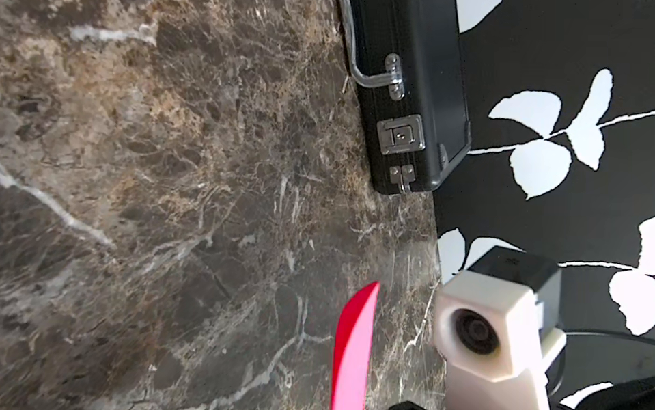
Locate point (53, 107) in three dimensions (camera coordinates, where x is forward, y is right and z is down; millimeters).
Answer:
(163, -95, -31)

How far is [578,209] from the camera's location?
64.4 cm

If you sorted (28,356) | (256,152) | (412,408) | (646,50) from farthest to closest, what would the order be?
(646,50)
(256,152)
(412,408)
(28,356)

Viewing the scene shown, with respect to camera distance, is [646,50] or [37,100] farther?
[646,50]

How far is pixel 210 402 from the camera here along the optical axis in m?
0.216

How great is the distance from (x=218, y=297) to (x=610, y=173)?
591mm

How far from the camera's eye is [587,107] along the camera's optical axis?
619 millimetres

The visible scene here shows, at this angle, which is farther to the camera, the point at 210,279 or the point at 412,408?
the point at 210,279

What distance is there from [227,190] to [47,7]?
0.106 metres

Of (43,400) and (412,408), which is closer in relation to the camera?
(43,400)

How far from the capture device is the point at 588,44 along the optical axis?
60.6 centimetres

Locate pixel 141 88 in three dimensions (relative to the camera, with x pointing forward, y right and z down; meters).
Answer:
(0.199, -0.078, -0.045)

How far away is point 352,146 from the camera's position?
0.400 m

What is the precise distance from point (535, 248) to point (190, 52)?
60.0 centimetres

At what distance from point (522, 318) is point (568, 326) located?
62.0 centimetres

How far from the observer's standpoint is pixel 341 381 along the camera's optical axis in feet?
0.296

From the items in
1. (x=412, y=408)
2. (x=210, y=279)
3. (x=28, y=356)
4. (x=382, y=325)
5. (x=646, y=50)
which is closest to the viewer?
(x=28, y=356)

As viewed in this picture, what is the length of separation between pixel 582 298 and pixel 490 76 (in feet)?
1.090

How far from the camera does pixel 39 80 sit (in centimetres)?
16.0

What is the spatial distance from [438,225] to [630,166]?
0.886 ft

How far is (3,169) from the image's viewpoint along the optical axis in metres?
0.146

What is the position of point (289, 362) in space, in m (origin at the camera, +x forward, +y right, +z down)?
(0.281, -0.024, 0.093)

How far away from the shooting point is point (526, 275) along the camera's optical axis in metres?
0.161
